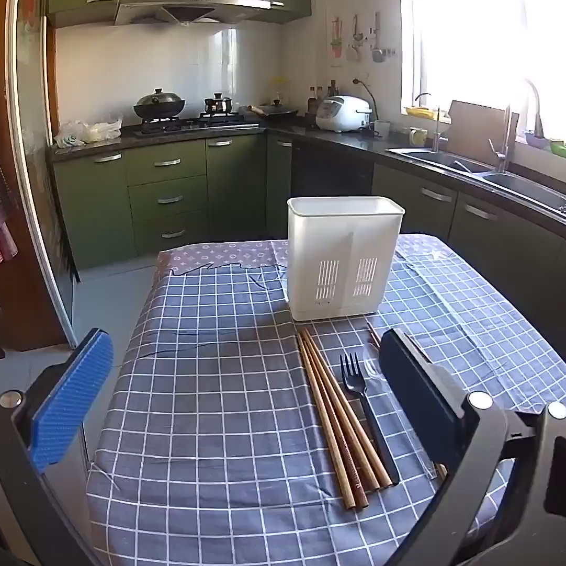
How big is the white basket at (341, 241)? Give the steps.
Real size ≈ 16.5 cm
Edge pixels: (345, 196), (345, 316)
Size in the image = 316 - 196 = 120 px
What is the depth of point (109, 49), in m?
1.75
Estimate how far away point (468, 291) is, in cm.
46.6
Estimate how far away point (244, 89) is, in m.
2.29
